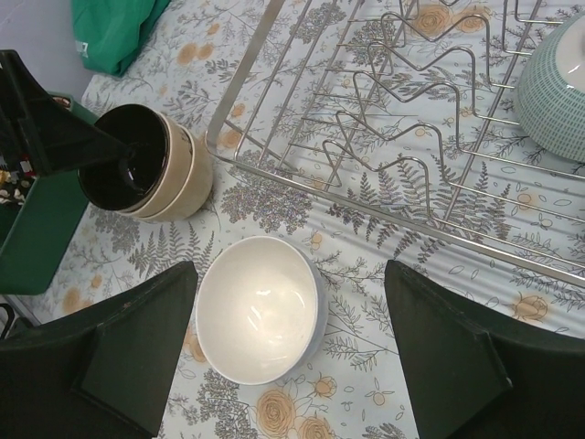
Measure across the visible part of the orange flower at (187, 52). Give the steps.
True size ≈ 3.8 cm
Endpoints: (180, 64), (194, 43)
Apparent size = sqrt((194 - 180)^2 + (64 - 43)^2) = 25 px
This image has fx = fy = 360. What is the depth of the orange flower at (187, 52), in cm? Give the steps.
Depth = focal length * true size / apparent size = 360 * 3.8 / 25 = 54.7 cm
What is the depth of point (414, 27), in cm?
36.6
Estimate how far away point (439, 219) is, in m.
0.302
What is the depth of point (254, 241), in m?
0.311
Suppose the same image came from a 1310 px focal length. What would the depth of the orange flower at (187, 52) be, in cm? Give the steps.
Depth = focal length * true size / apparent size = 1310 * 3.8 / 25 = 199.1 cm
